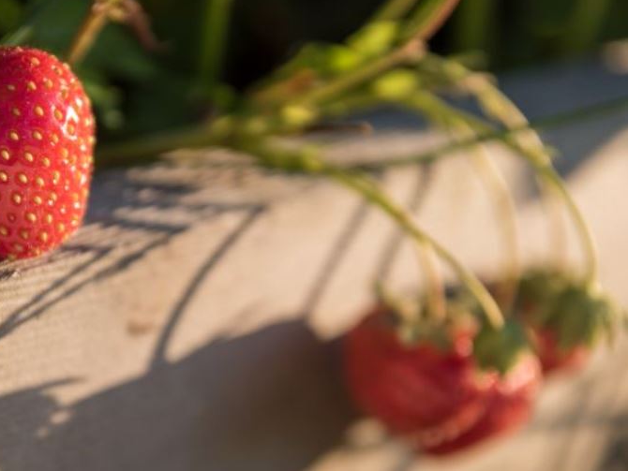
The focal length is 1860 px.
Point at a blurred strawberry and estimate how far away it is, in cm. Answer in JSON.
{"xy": [440, 380], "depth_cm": 30.2}
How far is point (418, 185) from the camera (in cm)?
32.8
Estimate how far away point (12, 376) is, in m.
0.265
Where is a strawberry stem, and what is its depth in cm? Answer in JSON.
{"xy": [381, 203], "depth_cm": 29.3}
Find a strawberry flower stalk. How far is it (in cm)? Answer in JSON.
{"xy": [545, 289], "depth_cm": 31.6}
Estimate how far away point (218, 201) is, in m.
0.303
